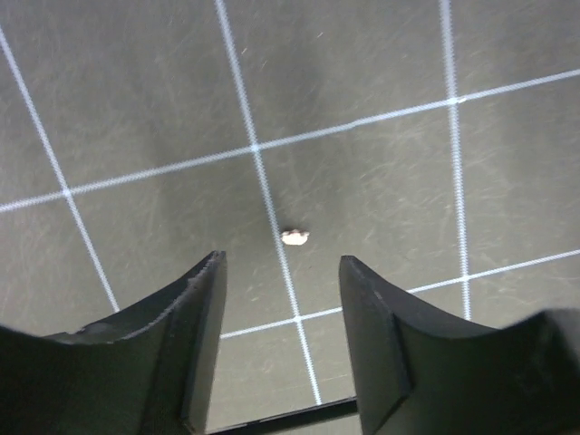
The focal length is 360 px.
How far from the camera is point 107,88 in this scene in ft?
0.58

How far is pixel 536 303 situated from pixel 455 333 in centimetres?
21.8

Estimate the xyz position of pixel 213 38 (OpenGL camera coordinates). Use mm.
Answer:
(-38, 89, -174)

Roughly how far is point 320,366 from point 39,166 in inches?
8.02

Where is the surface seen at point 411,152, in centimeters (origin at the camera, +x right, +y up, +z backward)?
(6.7, 3.7, -19.7)

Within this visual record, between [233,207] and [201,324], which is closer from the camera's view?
[201,324]

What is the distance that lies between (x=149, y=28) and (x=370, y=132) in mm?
122

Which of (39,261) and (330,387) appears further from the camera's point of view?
(330,387)

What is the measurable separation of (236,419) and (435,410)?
219 millimetres

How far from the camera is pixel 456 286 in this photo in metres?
0.23

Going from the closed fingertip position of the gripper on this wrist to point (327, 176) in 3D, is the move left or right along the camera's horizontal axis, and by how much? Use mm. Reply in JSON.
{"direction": "right", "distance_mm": 24}

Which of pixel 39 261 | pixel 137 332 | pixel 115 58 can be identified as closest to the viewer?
pixel 137 332

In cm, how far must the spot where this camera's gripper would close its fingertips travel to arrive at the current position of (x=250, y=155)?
7.0

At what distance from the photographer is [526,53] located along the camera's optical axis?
186mm

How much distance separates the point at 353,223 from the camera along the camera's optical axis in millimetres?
207

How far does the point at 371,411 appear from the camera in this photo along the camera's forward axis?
0.317ft

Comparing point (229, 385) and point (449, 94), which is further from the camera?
point (229, 385)

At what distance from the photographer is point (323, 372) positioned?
0.778 ft

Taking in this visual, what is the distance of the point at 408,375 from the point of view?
0.07 m

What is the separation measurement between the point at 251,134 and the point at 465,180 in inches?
4.91

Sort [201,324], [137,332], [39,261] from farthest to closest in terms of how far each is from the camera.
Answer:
[39,261] → [201,324] → [137,332]

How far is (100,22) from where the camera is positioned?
16.8cm

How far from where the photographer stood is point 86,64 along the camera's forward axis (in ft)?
0.57

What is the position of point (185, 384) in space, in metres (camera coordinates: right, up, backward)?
(-0.027, -0.042, -0.089)

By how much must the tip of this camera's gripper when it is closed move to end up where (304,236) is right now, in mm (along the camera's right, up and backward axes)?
(11, 8, -55)

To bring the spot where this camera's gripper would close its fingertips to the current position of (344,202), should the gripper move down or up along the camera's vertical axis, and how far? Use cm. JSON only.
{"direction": "up", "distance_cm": 2.8}
